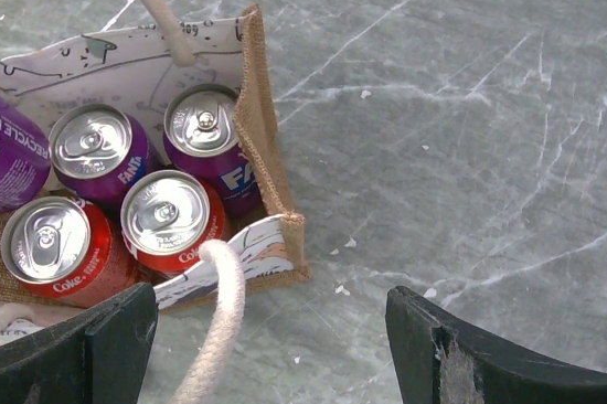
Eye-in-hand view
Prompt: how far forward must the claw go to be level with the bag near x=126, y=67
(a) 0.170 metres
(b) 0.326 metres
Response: (a) 0.170 metres

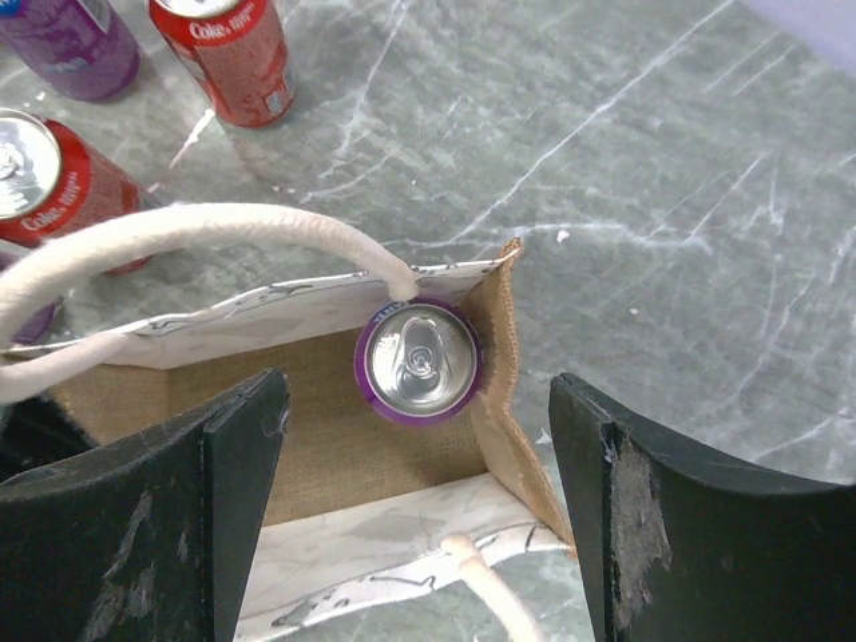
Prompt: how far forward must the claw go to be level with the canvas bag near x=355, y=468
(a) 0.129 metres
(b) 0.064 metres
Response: (b) 0.064 metres

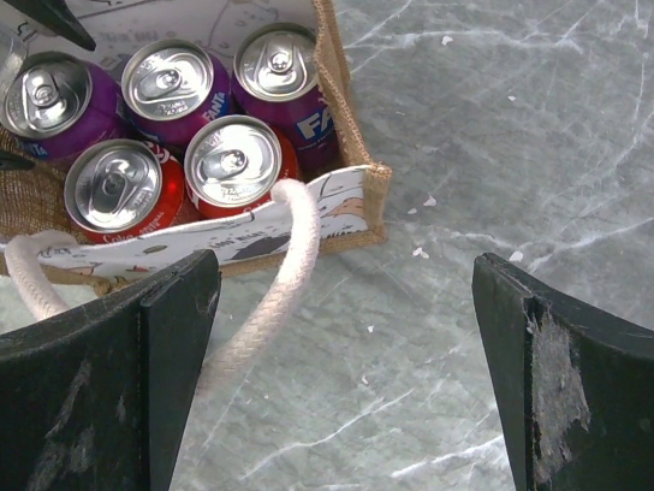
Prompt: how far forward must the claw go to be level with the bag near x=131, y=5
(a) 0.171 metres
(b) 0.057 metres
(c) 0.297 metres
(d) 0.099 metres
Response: (a) 0.171 metres

